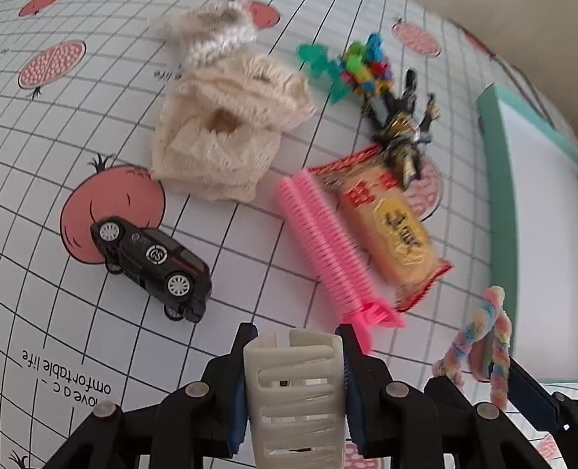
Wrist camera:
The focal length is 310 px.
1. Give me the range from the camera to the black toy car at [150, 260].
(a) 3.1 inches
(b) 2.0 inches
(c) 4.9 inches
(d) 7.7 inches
c
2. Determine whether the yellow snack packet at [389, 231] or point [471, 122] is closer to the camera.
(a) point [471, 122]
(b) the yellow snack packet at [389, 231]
b
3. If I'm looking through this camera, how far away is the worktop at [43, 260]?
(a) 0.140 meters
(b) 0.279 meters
a
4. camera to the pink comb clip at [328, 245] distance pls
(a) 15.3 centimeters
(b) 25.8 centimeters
a
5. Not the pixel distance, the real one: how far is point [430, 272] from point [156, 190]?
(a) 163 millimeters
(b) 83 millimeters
a
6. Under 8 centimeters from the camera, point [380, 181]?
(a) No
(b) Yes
a
